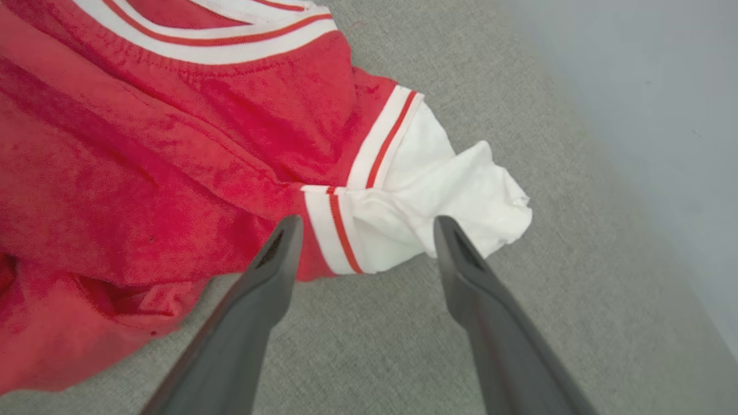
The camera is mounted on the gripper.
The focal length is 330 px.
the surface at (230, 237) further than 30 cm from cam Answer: No.
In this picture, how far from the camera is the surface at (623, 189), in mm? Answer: 266 mm.
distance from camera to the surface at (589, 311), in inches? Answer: 8.9 in.
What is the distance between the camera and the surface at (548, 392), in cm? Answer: It's roughly 5.7 cm from the lens.
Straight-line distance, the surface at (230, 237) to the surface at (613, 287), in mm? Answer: roughly 262 mm
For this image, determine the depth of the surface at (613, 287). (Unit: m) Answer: 0.238 m or so.
